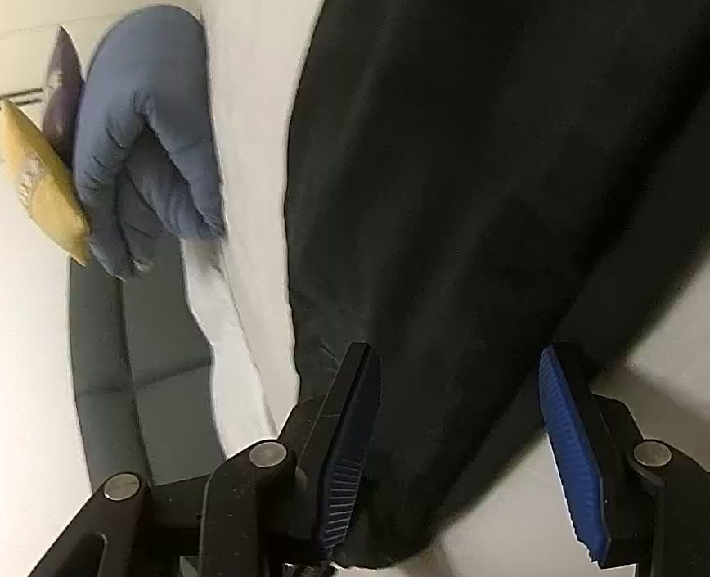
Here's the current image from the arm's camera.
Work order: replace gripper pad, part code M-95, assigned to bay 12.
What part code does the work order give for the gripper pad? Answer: The part code given is M-95.
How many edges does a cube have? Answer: A cube has twelve edges.
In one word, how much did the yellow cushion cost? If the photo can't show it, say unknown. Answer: Unknown
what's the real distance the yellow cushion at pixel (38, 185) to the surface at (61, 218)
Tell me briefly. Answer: Straight line: 11 centimeters.
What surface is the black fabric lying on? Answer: It is lying on what looks like a bed with a white sheet.
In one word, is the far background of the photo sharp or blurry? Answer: Blurry
